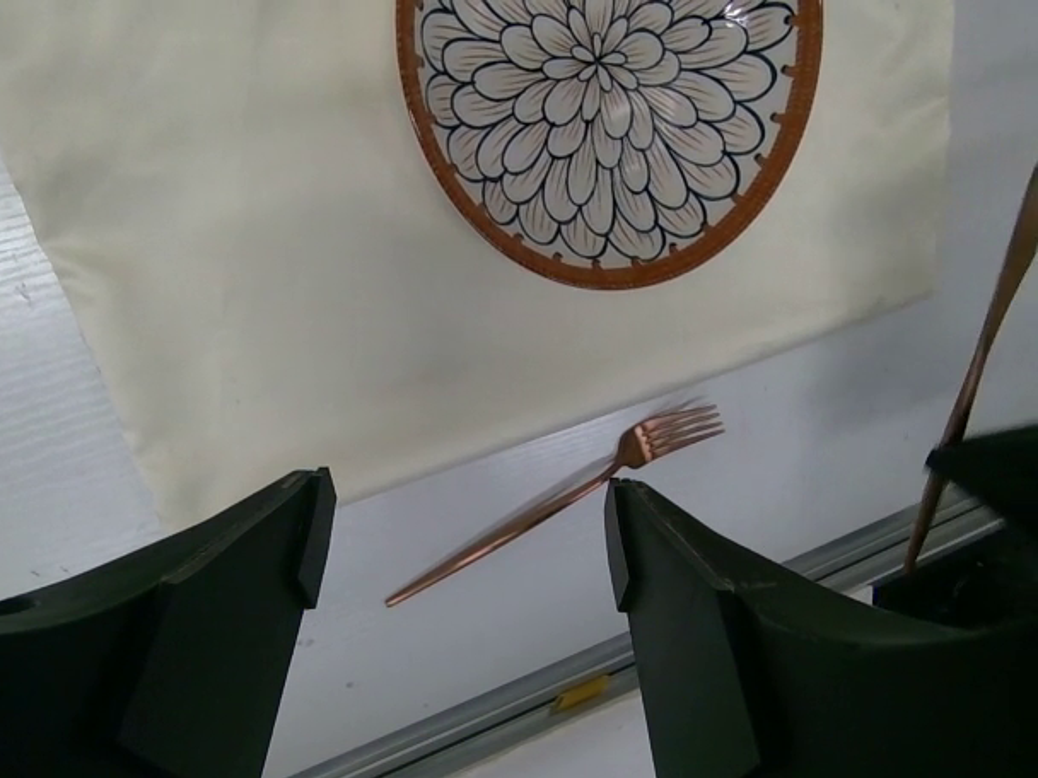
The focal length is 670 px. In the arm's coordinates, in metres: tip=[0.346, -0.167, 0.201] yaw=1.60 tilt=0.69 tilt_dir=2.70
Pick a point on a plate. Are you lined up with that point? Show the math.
Plate: at (608, 104)
Going straight down, the gripper lands at: (342, 350)
Offset right in the picture ≈ 0.130 m
Offset up in the picture ≈ 0.113 m
Picture right, in the arm's axes = (cos(yaw), sin(yaw)) = (cos(1.60), sin(1.60)) = (-0.029, 1.000)
Picture up, in the arm's axes = (-sin(yaw), cos(yaw)) = (-1.000, -0.029)
Move = offset right · picture right + offset up · picture up = 0.130 · (-0.029, 1.000) + 0.113 · (-1.000, -0.029) = (-0.117, 0.127) m
New position = tip + move = (0.346, -0.167) + (-0.117, 0.127) = (0.229, -0.040) m
Distance to move = √((-0.117)² + 0.127²) = 0.173 m
Lined up (within 0.02 m)? 0.173 ≥ 0.02, so no
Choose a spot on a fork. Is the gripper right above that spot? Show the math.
Fork: at (560, 505)
Going straight down, the gripper lands at: (342, 350)
Offset right in the picture ≈ 0.118 m
Offset up in the picture ≈ -0.097 m
Picture right, in the arm's axes = (cos(yaw), sin(yaw)) = (cos(1.60), sin(1.60)) = (-0.029, 1.000)
Picture up, in the arm's axes = (-sin(yaw), cos(yaw)) = (-1.000, -0.029)
Move = offset right · picture right + offset up · picture up = 0.118 · (-0.029, 1.000) + (-0.097) · (-1.000, -0.029) = (0.094, 0.121) m
New position = tip + move = (0.346, -0.167) + (0.094, 0.121) = (0.440, -0.046) m
Distance to move = √(0.094² + 0.121²) = 0.153 m
Lined up (within 0.02 m)? 0.153 ≥ 0.02, so no
